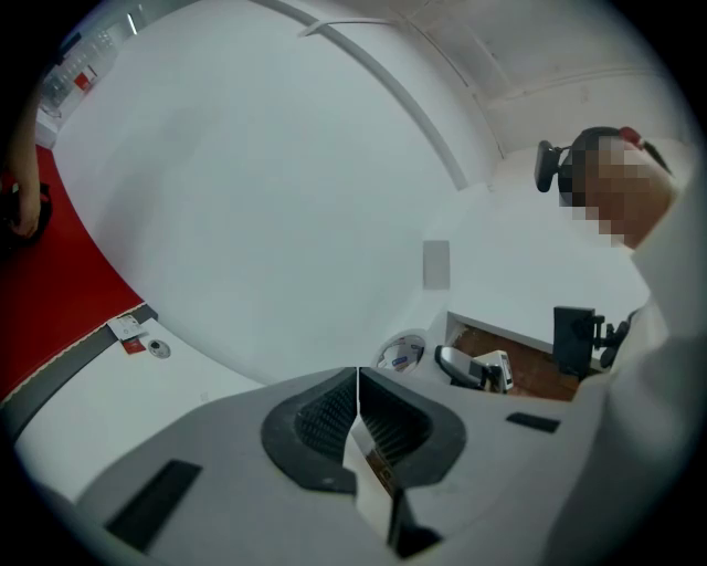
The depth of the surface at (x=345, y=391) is 8.8cm.
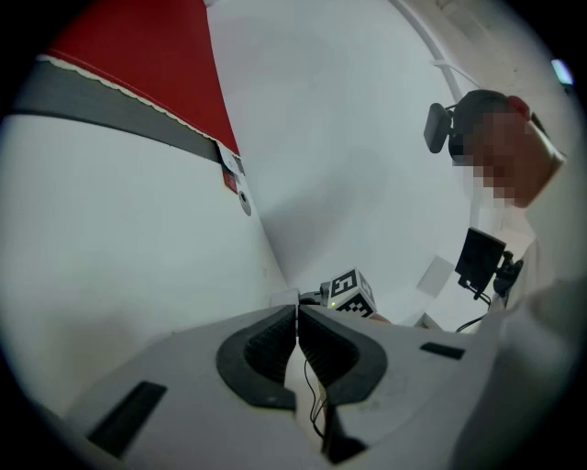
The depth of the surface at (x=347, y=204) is 49.3cm.
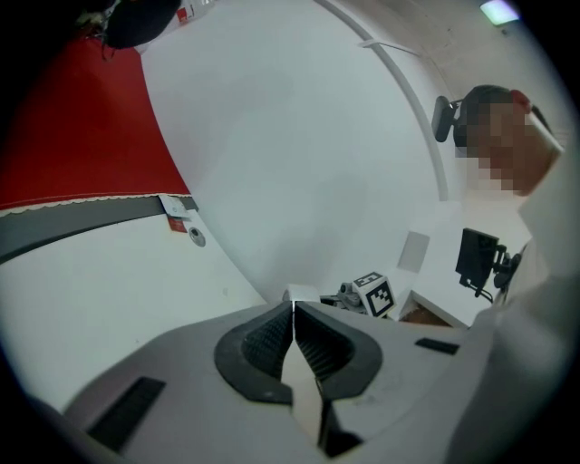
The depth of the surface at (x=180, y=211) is 31.6cm.
